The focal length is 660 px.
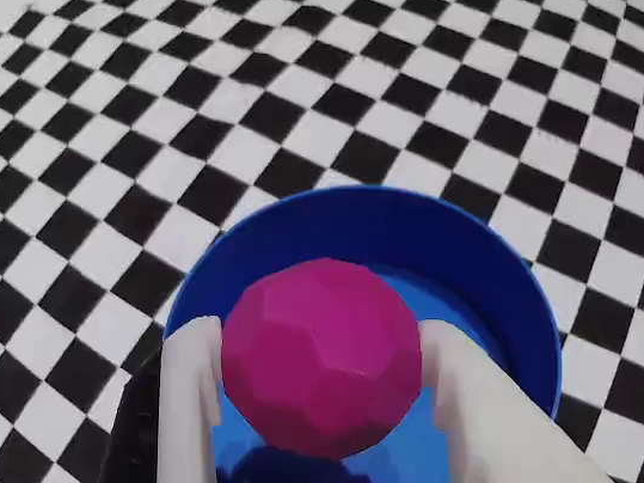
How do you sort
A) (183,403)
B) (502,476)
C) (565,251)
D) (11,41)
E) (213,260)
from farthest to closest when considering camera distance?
(11,41) → (565,251) → (213,260) → (183,403) → (502,476)

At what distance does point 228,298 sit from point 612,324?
0.408 ft

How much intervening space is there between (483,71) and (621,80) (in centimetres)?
6.7

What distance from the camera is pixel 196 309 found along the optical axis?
17.6 cm

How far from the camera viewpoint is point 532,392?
170 mm

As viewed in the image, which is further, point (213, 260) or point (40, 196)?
point (40, 196)

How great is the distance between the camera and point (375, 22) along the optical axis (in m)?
0.280

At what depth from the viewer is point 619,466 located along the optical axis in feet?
0.564

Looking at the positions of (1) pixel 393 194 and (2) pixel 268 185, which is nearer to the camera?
(1) pixel 393 194

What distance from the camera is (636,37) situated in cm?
27.9

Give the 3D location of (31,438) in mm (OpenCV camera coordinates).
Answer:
(-95, 64, 182)

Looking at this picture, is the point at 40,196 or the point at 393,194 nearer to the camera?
the point at 393,194

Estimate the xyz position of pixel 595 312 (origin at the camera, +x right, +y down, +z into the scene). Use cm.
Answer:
(9.0, 2.4, 20.1)

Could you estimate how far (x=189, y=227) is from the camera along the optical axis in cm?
22.3

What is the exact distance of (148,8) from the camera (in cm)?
29.2

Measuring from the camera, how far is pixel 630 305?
7.95 inches

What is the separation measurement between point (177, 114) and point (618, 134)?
0.180 metres

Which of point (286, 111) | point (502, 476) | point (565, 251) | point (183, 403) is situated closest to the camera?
point (502, 476)

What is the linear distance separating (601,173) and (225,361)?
0.582 feet

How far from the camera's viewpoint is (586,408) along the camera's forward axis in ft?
0.602

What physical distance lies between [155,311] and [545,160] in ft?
0.496

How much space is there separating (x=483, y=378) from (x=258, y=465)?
10.3 centimetres

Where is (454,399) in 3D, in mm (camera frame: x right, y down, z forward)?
(20, 24, 96)
